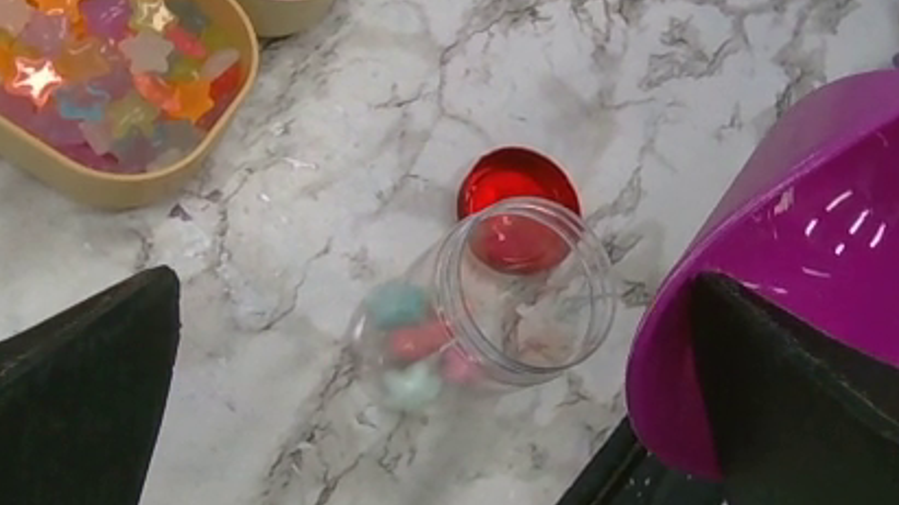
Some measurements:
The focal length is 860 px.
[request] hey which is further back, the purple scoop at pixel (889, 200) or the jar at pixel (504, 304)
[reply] The jar.
